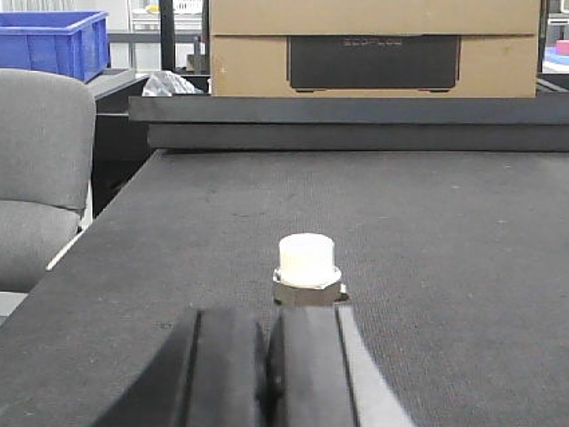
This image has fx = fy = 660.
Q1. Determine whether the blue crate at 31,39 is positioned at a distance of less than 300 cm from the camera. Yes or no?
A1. Yes

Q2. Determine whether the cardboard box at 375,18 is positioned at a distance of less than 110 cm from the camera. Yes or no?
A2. Yes

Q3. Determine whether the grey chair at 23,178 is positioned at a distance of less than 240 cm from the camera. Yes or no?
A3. Yes

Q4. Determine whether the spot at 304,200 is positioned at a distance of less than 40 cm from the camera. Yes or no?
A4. No

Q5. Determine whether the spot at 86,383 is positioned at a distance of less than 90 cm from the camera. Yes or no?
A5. Yes

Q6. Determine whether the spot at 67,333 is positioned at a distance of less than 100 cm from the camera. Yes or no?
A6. Yes

